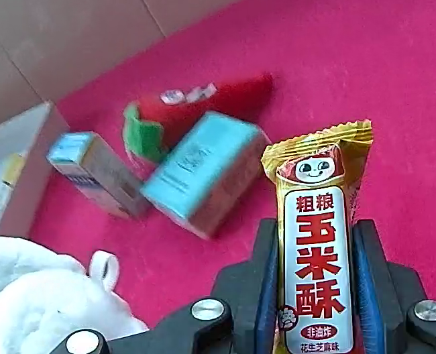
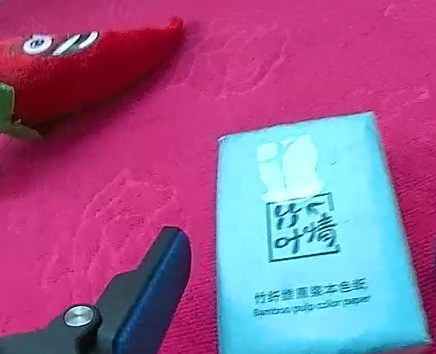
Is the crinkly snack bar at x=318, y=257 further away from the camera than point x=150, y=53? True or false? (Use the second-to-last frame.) False.
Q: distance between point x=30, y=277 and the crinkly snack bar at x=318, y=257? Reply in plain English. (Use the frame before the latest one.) The distance from point x=30, y=277 to the crinkly snack bar at x=318, y=257 is 11.7 centimeters.
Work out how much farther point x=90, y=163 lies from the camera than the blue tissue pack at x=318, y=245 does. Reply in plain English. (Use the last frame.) Point x=90, y=163 is farther from the camera than the blue tissue pack at x=318, y=245 by 9.1 centimeters.
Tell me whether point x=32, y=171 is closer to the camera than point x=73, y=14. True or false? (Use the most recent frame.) True.
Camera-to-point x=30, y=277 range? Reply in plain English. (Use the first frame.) The distance from the camera to point x=30, y=277 is 15.4 centimeters.
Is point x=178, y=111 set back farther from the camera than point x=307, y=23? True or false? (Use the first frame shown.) False.
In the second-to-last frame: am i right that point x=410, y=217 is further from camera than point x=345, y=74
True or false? False.
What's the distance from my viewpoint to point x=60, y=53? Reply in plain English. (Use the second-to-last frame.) In camera coordinates, point x=60, y=53 has a depth of 49.4 centimeters.
